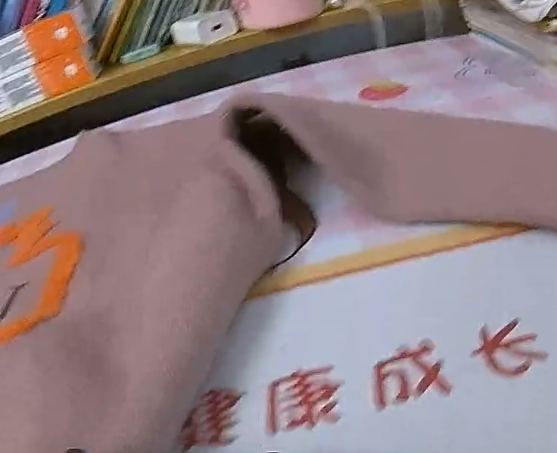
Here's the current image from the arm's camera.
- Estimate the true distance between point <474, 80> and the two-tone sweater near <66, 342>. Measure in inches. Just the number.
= 13.7
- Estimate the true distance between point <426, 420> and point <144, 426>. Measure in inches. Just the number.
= 3.5
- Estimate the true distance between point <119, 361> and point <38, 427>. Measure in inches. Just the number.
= 1.6
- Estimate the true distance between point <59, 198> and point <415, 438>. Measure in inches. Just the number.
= 12.0
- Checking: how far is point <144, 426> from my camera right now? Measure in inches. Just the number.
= 6.3
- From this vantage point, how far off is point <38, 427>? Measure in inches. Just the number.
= 6.7
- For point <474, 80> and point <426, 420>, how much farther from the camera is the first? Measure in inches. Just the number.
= 9.4
